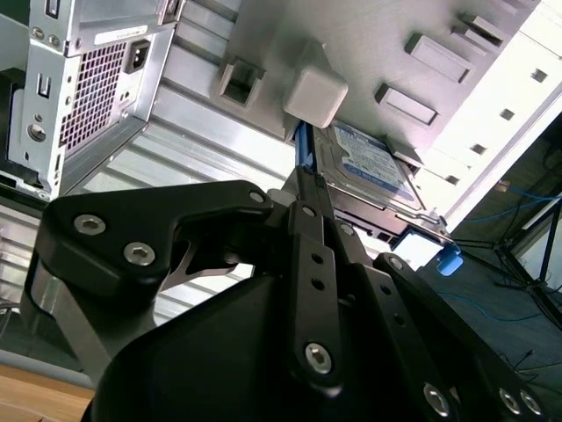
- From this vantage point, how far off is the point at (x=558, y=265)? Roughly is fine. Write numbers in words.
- One hundred twenty-five centimetres
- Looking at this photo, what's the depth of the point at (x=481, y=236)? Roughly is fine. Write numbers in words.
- One hundred forty centimetres
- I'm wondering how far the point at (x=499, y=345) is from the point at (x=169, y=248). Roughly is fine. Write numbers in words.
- Two hundred twelve centimetres
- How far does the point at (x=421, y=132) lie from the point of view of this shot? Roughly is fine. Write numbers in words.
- Thirty-four centimetres
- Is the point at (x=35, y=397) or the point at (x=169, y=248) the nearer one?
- The point at (x=169, y=248)
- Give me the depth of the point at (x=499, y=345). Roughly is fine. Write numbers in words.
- One hundred seventy-four centimetres
